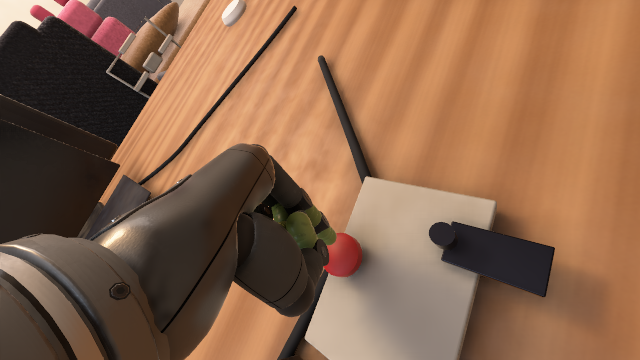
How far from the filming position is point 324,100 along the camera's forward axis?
364 millimetres

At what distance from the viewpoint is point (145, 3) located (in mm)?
2568

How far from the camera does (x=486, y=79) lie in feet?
0.784

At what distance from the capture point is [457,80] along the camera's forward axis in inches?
10.07

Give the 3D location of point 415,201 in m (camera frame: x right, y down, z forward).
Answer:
(0.082, 0.018, 0.207)

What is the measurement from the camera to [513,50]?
0.236 meters

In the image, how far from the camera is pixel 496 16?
10.26 inches

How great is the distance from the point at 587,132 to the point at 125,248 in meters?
0.281

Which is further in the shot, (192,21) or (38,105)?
(192,21)

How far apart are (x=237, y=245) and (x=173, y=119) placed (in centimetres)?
76.8

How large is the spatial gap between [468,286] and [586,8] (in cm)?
26.6

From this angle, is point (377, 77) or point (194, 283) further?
point (377, 77)

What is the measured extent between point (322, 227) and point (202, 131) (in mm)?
497

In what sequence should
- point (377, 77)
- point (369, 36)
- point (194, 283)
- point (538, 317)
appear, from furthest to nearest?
point (369, 36)
point (377, 77)
point (538, 317)
point (194, 283)

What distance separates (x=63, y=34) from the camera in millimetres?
1112

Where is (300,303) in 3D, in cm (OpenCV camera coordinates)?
(-0.9, 5.8, 11.4)

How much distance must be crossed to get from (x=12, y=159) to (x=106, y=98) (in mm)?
1089

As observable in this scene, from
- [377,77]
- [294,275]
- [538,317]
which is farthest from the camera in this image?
[377,77]

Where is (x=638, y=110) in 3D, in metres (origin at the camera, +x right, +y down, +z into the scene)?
(0.223, -0.049, 0.170)

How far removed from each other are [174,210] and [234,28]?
84.0cm

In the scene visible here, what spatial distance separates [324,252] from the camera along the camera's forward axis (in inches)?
6.07

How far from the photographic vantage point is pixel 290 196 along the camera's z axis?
15.6cm

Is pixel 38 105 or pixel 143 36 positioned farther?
pixel 143 36
